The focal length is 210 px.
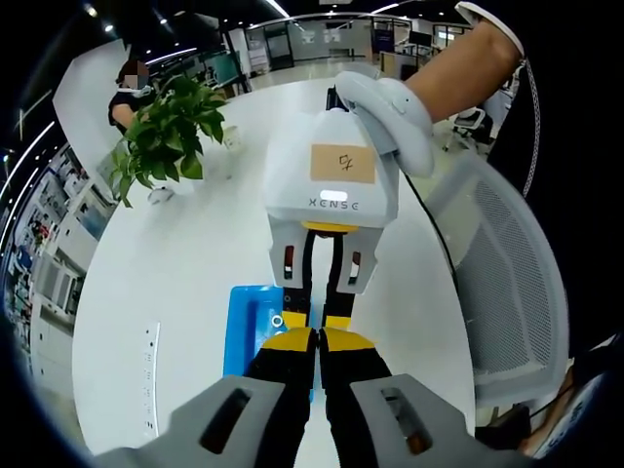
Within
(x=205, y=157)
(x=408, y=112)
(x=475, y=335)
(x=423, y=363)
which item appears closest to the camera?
(x=408, y=112)

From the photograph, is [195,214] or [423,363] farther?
[195,214]

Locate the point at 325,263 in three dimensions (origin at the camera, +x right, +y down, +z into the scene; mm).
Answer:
(15, 50, 356)

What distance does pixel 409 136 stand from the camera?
3.13 inches

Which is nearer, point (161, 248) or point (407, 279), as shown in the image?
point (407, 279)

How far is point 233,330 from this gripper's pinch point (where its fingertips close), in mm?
205

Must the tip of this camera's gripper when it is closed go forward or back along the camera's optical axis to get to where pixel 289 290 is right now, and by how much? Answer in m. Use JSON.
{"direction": "forward", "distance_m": 0.045}

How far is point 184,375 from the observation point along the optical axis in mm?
246

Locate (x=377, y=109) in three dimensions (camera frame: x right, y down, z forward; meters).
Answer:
(0.028, -0.057, 0.079)

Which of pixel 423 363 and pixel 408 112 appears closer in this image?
pixel 408 112

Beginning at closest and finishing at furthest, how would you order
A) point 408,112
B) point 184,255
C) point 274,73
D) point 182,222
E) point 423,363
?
point 408,112 < point 423,363 < point 184,255 < point 182,222 < point 274,73

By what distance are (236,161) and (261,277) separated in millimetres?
429

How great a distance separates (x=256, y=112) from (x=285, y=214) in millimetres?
1038

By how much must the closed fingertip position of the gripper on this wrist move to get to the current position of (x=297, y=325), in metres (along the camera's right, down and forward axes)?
(-0.019, 0.018, 0.046)

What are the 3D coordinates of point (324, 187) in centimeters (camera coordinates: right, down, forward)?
(0.3, -1.9, 8.2)

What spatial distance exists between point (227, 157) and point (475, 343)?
2.773 feet

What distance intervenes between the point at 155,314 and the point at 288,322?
14.72 inches

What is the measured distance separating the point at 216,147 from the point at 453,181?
2.611 ft

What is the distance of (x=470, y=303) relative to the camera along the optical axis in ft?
0.966

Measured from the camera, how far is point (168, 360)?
0.856ft

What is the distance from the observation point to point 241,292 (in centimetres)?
29.0

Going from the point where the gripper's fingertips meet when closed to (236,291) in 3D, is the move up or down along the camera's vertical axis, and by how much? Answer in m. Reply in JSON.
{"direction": "down", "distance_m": 0.026}

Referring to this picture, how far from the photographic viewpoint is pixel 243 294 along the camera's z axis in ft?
0.975

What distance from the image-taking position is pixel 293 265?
0.156m

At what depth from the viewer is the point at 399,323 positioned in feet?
0.910

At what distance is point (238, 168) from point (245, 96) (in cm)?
107.4

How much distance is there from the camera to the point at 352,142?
80 millimetres
